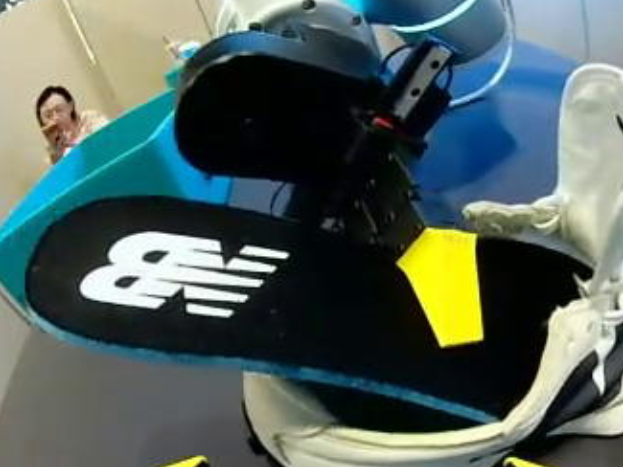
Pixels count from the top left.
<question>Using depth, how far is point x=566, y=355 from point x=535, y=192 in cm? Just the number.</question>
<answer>25.1</answer>
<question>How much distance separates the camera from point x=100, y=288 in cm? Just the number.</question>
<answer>9.7</answer>
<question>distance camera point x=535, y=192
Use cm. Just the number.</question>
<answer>33.1</answer>
